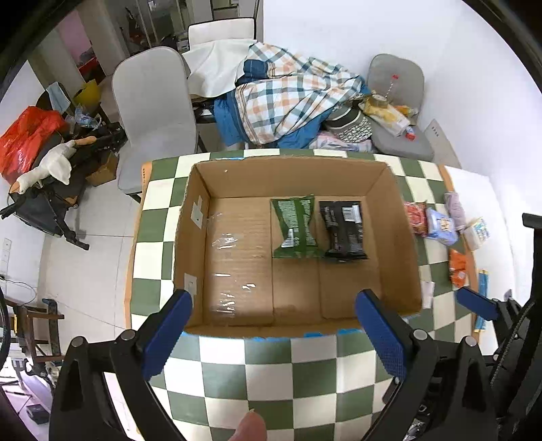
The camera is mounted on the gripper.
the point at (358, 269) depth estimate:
13.8 in
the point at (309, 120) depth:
32.8 in
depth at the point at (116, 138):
49.4 in
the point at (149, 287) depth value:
13.5 in
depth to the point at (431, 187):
17.0 in
